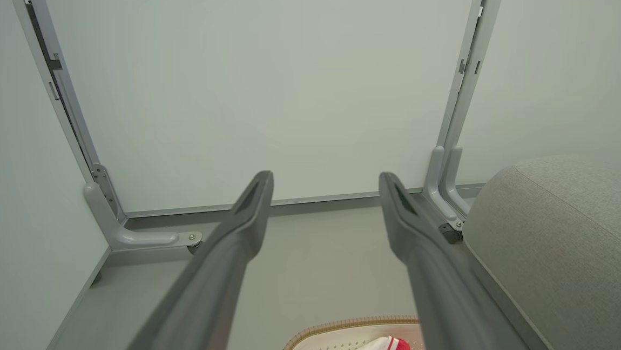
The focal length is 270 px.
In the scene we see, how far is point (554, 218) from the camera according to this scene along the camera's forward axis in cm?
42.9

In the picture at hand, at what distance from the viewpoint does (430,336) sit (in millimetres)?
64

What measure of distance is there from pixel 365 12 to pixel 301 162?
0.41 meters

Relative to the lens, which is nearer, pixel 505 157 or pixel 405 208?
pixel 405 208

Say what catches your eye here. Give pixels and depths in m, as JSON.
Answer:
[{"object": "seat", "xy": [577, 223], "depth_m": 0.398}]

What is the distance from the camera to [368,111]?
72.5 cm

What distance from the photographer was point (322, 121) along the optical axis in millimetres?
716

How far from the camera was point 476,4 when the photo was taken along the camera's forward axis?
2.076ft

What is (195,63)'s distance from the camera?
0.59 m

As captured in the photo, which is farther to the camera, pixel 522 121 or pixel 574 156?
pixel 522 121

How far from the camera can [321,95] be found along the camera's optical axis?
2.231 ft

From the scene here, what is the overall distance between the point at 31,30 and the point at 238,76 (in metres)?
0.37

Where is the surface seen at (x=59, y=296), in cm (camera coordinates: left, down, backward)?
(45.8, 22.2, -47.5)

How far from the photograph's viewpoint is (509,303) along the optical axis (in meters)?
0.51

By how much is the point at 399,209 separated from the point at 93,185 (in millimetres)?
692

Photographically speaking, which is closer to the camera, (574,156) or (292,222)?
(574,156)

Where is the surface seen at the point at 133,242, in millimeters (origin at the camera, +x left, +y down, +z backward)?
(427, 163, -644)

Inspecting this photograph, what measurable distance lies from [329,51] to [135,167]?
1.891ft
